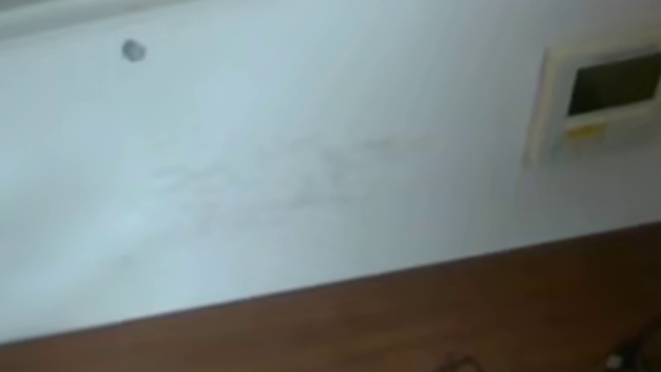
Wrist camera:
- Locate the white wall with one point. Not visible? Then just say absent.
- (x=110, y=231)
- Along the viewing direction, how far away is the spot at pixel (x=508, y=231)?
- 75.7 cm
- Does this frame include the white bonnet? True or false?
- false
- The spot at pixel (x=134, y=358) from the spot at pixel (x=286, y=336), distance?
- 16.9 cm
